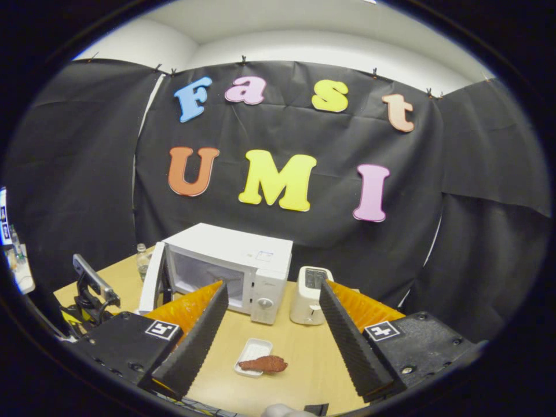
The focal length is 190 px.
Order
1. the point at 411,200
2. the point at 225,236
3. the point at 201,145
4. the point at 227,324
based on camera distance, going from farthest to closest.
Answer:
the point at 201,145, the point at 411,200, the point at 225,236, the point at 227,324

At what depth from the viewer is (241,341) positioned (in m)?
0.40

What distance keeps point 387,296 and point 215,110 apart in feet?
5.20

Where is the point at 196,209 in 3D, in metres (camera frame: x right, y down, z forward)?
(-0.439, 0.007, 0.929)

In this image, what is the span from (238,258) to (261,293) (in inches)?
5.13

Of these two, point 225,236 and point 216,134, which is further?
point 216,134

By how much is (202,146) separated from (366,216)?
3.101 feet

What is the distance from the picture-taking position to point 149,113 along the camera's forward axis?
29.11 inches

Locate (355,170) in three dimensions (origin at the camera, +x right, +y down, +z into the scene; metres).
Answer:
(0.380, -0.210, 0.831)

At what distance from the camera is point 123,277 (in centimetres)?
53.5

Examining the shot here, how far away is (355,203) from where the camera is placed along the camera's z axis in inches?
32.96

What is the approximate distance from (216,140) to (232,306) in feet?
2.93

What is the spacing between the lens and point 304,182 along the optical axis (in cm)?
88.1

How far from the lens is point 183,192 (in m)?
0.90

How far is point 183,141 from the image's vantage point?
86.3 centimetres

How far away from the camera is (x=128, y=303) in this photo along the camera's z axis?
40.2cm

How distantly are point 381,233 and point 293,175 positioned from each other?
55.4 cm

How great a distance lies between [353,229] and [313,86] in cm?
90.5

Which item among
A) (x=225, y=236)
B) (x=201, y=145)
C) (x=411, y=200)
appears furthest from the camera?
(x=201, y=145)

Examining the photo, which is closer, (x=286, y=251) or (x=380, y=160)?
(x=286, y=251)

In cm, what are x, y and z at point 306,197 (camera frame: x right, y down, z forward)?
(13.8, -5.9, 88.5)

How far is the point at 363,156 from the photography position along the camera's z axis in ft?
2.68
